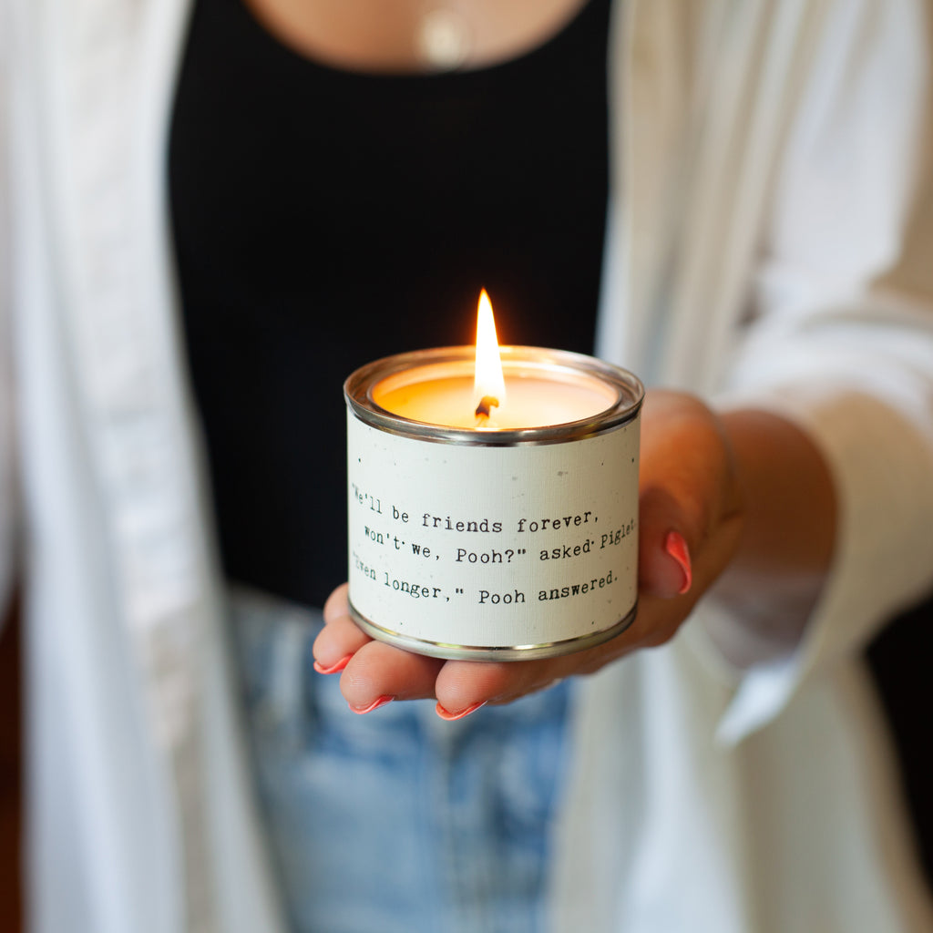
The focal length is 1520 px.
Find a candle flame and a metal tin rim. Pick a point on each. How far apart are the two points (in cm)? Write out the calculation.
Candle flame: at (487, 359), depth ≈ 38.9 cm
Metal tin rim: at (495, 438), depth ≈ 36.6 cm
Gap across the image ≈ 2.1 cm
Depth gap = 38.9 − 36.6 = 2.3 cm
Distance = √(gap across the image² + depth gap²) = √(2.1² + 2.3²) = 3.1 cm
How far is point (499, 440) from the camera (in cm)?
36.6
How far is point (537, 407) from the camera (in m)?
0.410
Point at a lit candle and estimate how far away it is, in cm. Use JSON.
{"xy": [492, 499], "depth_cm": 37.2}
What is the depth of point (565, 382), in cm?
42.0
